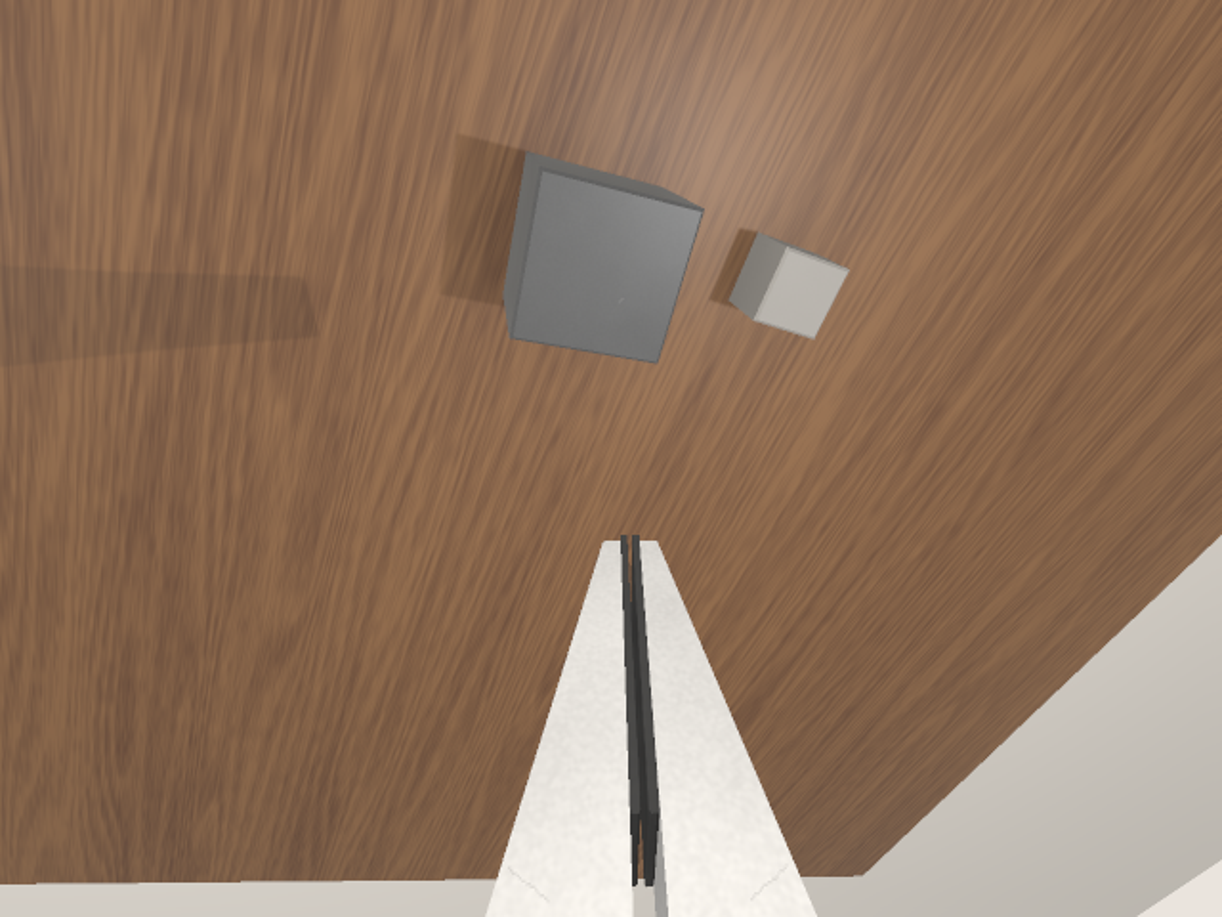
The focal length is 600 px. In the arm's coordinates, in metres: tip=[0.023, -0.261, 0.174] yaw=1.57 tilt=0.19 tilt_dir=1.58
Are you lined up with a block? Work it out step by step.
Block: at (787, 285)
Spot straight below the gripper: (542, 302)
Error right in the image ≈ 0.083 m
Error up in the image ≈ 0.008 m
Image right, in the arm's axes = (cos(yaw), sin(yaw)) = (cos(1.57), sin(1.57)) = (0.001, 1.000)
Image up, in the arm's axes = (-sin(yaw), cos(yaw)) = (-1.000, 0.001)
Move = error right × image right + error up × image up = 0.083 × (0.001, 1.000) + 0.008 × (-1.000, 0.001) = (-0.008, 0.083) m
Goal = tip + move = (0.023, -0.261) + (-0.008, 0.083) = (0.015, -0.178) m
Distance to move = √((-0.008)² + 0.083²) = 0.083 m
Lined up (within 0.02 m)? 0.083 ≥ 0.02, so no
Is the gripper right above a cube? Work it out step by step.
Cube: at (596, 260)
Spot straight below the gripper: (542, 302)
Error right in the image ≈ 0.013 m
Error up in the image ≈ 0.025 m
Image right, in the arm's axes = (cos(yaw), sin(yaw)) = (cos(1.57), sin(1.57)) = (0.001, 1.000)
Image up, in the arm's axes = (-sin(yaw), cos(yaw)) = (-1.000, 0.001)
Move = error right × image right + error up × image up = 0.013 × (0.001, 1.000) + 0.025 × (-1.000, 0.001) = (-0.025, 0.013) m
Goal = tip + move = (0.023, -0.261) + (-0.025, 0.013) = (-0.002, -0.248) m
Distance to move = √((-0.025)² + 0.013²) = 0.028 m
Lined up (within 0.02 m)? 0.028 ≥ 0.02, so no
